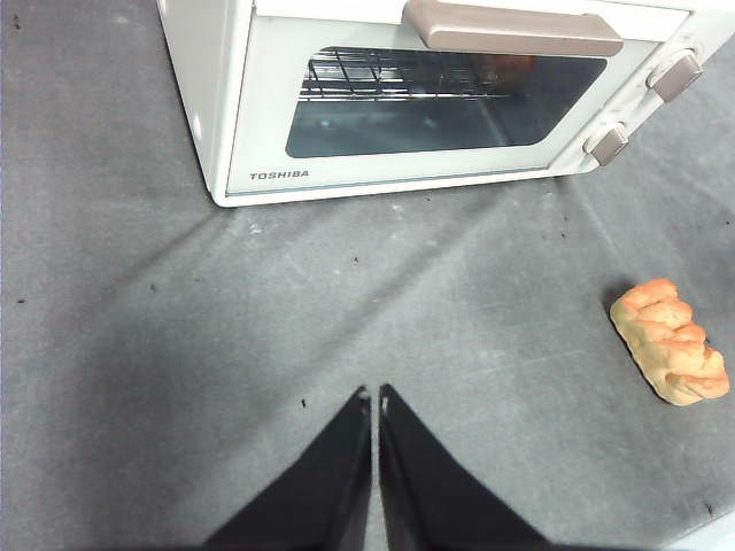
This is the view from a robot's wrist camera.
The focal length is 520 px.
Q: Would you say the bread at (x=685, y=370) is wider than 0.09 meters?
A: No
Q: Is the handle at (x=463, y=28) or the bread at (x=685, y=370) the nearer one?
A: handle
